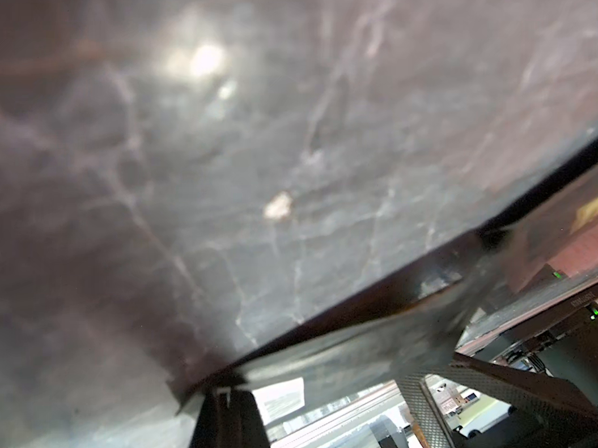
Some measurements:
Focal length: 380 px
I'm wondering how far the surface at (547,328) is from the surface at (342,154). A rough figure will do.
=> 15 inches
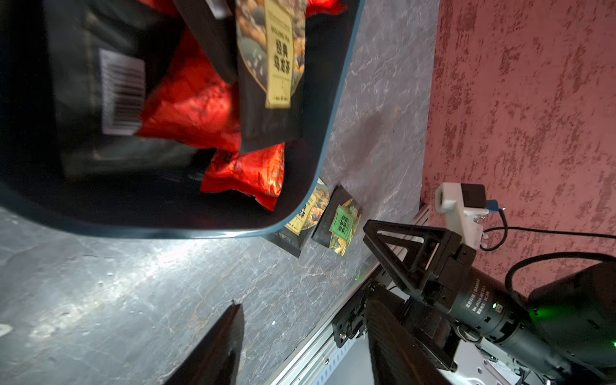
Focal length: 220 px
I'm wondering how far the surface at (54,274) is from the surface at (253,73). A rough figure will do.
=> 6 inches
